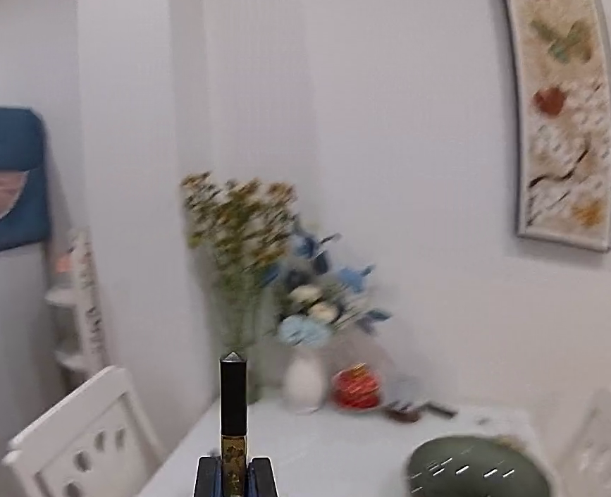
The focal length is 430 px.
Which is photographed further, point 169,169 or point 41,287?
point 41,287

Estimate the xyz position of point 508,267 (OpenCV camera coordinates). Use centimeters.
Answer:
(46.5, 1.8, 92.3)

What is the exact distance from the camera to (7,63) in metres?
1.069

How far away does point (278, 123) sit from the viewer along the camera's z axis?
0.969 m

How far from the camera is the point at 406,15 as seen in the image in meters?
0.887

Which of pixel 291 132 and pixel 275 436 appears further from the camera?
pixel 291 132

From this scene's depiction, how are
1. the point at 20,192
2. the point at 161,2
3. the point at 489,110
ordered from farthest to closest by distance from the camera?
the point at 20,192
the point at 489,110
the point at 161,2

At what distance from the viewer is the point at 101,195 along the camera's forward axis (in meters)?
0.873

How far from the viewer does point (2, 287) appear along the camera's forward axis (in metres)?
0.936

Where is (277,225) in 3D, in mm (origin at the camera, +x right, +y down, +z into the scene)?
(-59, -48, 932)

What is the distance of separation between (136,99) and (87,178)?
0.689 feet

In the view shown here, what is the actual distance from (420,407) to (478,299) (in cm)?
28.3

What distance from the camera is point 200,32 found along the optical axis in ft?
3.061

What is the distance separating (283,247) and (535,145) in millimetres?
615

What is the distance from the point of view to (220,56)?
0.970m

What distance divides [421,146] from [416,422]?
60.7cm

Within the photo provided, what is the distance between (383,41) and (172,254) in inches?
26.39

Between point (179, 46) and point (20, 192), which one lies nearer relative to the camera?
point (179, 46)

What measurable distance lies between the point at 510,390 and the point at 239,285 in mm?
706

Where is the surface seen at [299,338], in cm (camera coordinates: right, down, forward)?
(-1.3, 18.9, 90.3)

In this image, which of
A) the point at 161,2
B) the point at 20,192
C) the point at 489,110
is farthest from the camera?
the point at 20,192

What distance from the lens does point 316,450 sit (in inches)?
30.93

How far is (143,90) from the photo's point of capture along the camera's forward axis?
82.5 cm
